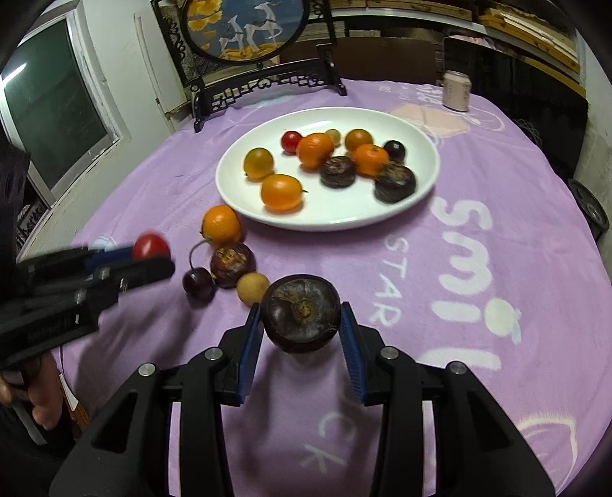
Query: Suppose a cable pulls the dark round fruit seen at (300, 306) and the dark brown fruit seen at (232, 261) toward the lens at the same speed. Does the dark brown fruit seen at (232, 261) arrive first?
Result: no
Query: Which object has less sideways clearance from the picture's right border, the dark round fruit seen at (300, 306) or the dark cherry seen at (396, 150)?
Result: the dark cherry
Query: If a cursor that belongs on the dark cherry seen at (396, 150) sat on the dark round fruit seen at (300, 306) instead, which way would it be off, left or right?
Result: left
